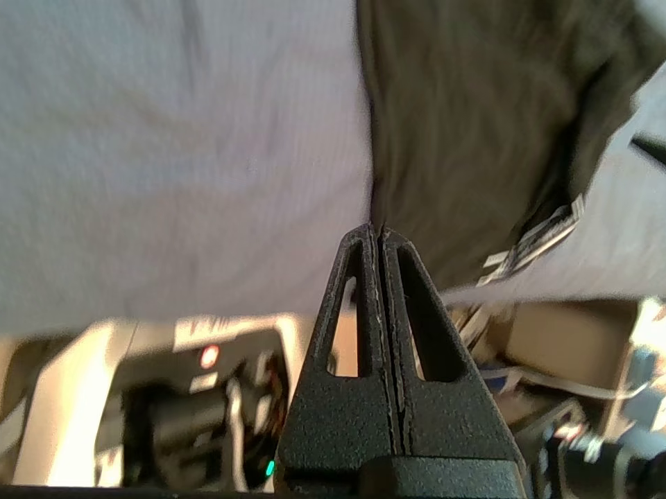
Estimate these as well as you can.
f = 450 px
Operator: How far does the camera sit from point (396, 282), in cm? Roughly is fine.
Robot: Roughly 10 centimeters from the viewpoint.
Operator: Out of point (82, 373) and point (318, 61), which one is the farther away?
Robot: Point (82, 373) is further away.
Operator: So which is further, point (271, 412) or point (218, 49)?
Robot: Point (271, 412) is deeper.
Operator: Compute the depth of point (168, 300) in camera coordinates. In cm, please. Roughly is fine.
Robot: 29 centimeters from the camera.
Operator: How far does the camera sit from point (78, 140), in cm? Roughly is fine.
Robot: I'd estimate 22 centimeters.
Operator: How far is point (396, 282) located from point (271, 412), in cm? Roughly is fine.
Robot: That's roughly 82 centimeters.
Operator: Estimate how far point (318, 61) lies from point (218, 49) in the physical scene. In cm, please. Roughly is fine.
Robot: My estimate is 6 centimeters.
